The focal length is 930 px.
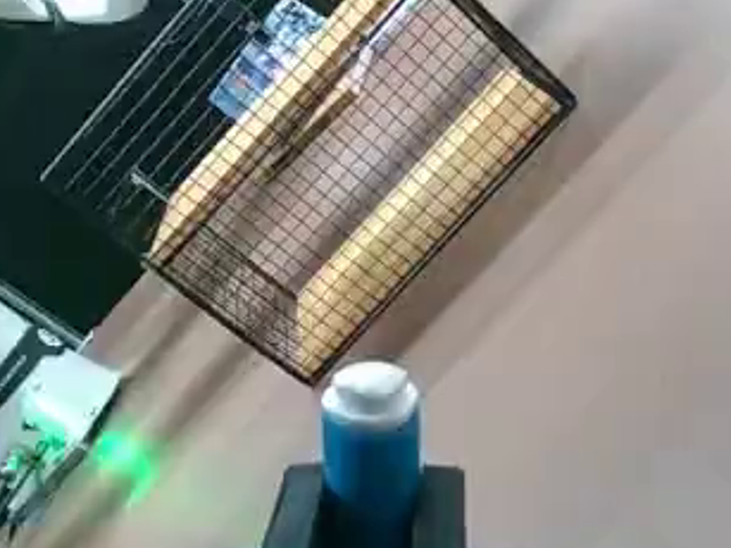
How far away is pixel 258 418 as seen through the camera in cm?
79.1

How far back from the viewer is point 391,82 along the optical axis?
73.4cm

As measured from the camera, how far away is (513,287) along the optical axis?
0.56 m

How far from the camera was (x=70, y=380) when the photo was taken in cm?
121.3

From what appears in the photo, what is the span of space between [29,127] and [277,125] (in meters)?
1.28

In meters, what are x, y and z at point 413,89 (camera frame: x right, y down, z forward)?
(0.044, -0.171, 0.841)

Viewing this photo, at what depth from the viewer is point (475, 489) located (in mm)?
459

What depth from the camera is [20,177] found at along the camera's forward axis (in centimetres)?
182.0

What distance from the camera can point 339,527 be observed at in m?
0.14

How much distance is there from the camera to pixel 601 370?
433mm

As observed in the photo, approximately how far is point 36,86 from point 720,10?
58.40 inches

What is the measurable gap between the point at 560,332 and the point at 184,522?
0.41 metres

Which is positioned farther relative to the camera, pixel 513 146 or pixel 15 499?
pixel 15 499

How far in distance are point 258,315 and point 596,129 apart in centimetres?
31.1

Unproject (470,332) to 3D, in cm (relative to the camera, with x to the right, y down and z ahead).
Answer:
(6.5, 3.5, 57.0)

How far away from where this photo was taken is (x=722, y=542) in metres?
0.31

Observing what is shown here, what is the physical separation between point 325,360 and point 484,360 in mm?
220

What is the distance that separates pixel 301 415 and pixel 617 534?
0.38 meters

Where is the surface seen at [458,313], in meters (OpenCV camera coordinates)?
(0.061, 0.025, 0.601)
